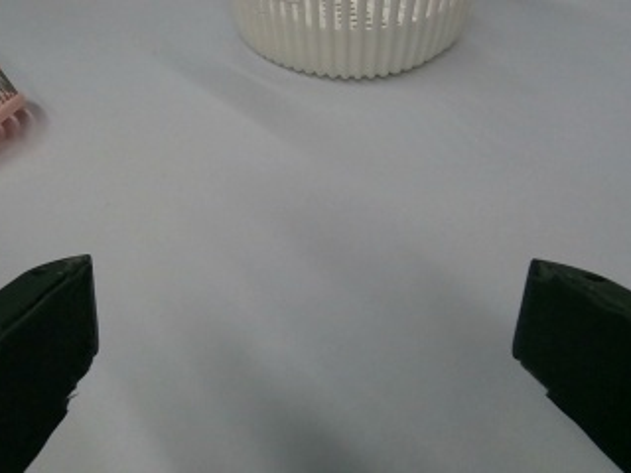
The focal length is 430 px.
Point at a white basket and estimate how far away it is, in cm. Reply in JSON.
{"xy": [399, 32], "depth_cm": 22.1}
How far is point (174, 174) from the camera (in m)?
0.220
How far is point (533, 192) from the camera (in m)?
0.183
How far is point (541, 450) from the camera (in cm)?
12.7
